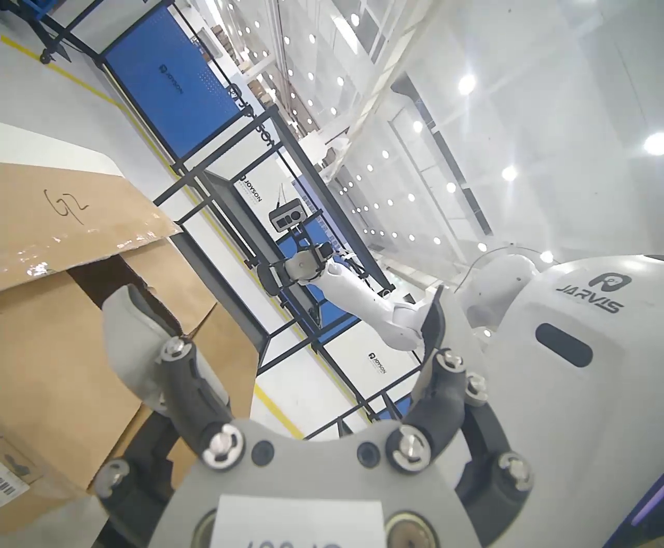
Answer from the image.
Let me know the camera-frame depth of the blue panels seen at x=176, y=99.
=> 271.6cm
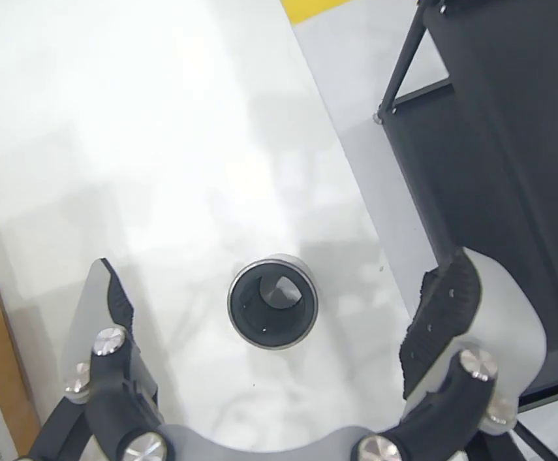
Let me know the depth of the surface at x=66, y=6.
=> 27.2cm
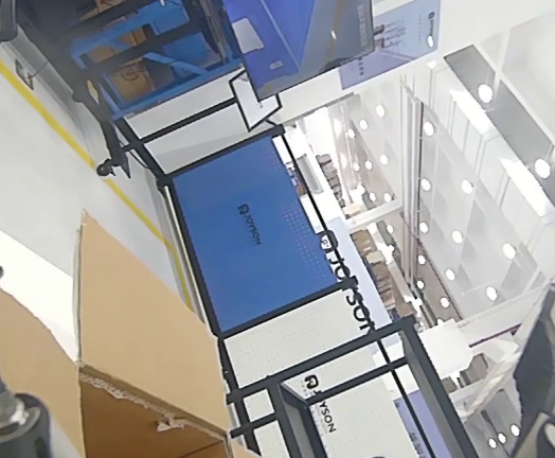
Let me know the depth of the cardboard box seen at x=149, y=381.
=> 41.1cm
